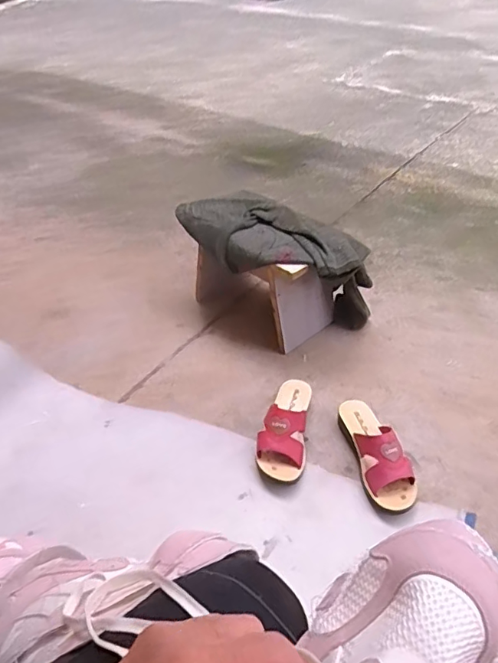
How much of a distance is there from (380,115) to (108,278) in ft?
5.017

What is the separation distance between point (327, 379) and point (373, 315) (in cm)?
24.0

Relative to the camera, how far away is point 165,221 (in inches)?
61.78

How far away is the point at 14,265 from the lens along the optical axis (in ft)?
4.775

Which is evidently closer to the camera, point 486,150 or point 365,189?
point 365,189

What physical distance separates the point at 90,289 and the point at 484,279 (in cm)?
101.7

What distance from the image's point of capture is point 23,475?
0.919 m

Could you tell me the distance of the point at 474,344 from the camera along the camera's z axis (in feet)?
3.811

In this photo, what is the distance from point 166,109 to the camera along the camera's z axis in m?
2.366

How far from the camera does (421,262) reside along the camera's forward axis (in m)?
1.406

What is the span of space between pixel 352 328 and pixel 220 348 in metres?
0.303

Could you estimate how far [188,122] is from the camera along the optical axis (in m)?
2.227

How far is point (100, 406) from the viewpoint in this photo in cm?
104.4

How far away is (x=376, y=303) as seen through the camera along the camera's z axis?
4.137 feet

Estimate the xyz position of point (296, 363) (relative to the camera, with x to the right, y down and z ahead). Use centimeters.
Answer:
(10.2, 6.8, 110.0)

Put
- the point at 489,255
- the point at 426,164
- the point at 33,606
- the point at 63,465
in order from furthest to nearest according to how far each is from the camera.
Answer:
the point at 426,164 > the point at 489,255 > the point at 63,465 > the point at 33,606

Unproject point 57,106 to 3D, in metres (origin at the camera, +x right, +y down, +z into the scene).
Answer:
(-0.894, -1.055, 2.421)

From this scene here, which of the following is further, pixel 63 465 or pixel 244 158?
pixel 244 158

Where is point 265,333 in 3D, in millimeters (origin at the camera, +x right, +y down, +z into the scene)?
(39, 5, 1238)

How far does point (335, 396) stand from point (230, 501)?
305mm

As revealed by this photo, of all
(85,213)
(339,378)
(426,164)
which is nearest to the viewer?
(339,378)

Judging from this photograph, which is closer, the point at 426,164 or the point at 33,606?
the point at 33,606

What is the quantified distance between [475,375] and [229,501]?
1.900ft
